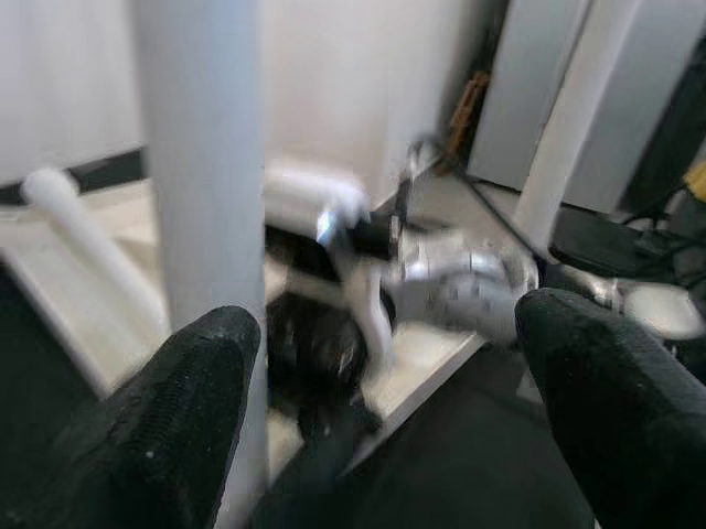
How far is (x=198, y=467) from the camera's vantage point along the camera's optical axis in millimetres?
67

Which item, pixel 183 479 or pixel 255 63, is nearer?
pixel 183 479

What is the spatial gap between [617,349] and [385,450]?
308 millimetres

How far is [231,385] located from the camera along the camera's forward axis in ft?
0.261

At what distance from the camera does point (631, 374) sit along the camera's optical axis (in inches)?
2.57

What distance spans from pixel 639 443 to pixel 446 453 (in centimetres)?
31.4

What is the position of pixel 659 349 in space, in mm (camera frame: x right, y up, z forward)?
(48, -14, 68)

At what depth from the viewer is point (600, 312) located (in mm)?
79

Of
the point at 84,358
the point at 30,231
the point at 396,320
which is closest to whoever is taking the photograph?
the point at 396,320

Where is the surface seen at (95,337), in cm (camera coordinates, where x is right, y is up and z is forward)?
(-21.3, -6.4, 37.6)

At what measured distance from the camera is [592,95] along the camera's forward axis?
1.255 feet

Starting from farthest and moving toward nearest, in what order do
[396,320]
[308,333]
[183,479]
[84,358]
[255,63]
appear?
[84,358]
[396,320]
[308,333]
[255,63]
[183,479]

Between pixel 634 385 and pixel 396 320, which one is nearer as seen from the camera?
pixel 634 385

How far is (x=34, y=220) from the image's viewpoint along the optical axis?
476 millimetres

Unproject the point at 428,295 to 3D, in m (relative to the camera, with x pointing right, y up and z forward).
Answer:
(0.049, -0.021, 0.277)

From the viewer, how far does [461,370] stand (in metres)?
0.416

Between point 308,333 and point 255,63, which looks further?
point 308,333

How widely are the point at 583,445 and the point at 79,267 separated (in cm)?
48.2

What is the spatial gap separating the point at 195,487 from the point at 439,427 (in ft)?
1.091

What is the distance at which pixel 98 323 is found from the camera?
389mm

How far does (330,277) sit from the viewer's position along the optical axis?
0.635 feet

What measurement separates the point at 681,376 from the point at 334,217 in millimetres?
124

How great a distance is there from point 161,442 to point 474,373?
0.388 meters
